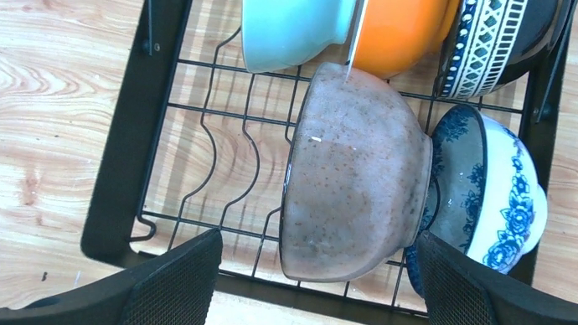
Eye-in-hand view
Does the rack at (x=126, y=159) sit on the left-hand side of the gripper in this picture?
Yes.
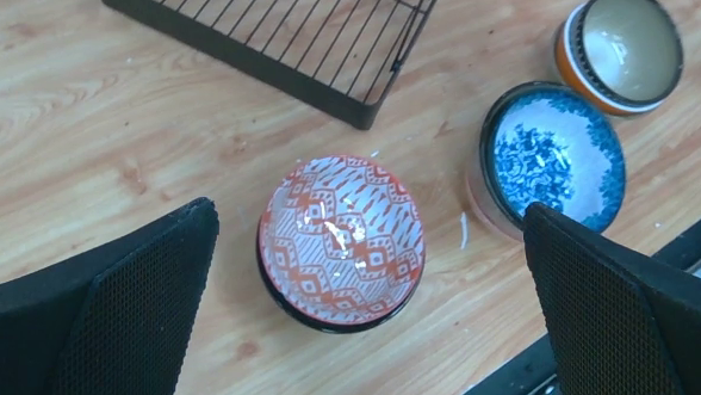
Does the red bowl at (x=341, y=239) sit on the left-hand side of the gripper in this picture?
Yes.
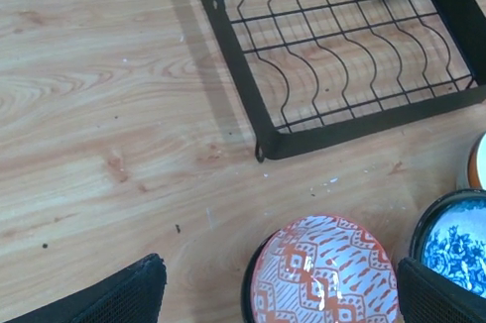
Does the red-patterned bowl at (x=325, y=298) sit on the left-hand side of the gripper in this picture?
No.
